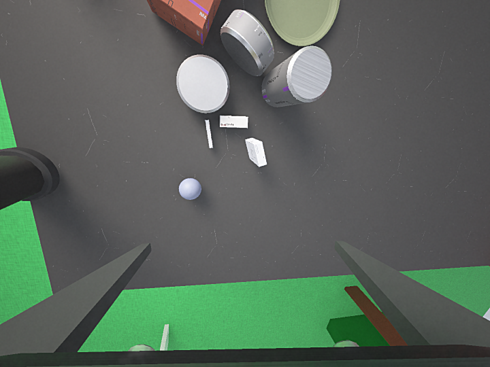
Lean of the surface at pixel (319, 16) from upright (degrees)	90 degrees
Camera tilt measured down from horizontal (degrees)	67 degrees
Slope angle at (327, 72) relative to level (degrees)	0 degrees
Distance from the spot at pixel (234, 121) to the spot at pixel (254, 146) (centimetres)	7.1 centimetres
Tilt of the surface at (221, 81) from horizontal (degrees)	0 degrees
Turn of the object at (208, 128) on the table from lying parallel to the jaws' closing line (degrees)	85 degrees
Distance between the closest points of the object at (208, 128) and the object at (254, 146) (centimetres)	6.8 centimetres
